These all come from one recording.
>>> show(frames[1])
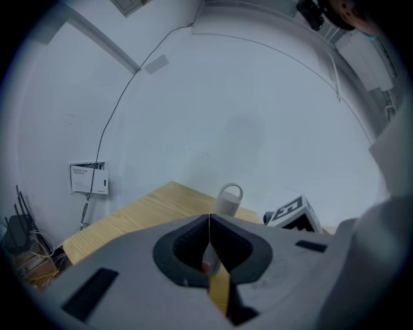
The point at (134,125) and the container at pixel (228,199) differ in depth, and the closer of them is the container at pixel (228,199).
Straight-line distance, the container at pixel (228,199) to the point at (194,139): 46.5 cm.
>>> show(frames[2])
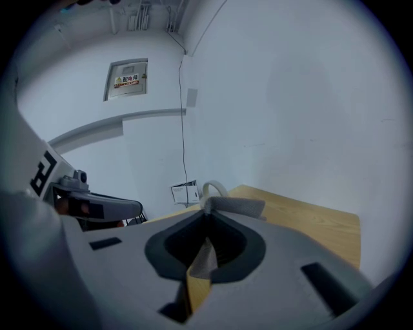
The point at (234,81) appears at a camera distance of 45.6 cm.
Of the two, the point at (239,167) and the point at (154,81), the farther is the point at (154,81).
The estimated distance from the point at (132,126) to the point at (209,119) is 74.3 cm.
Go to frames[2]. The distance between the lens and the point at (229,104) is 54.3 cm.
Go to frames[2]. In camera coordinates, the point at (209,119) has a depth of 77.8 cm.
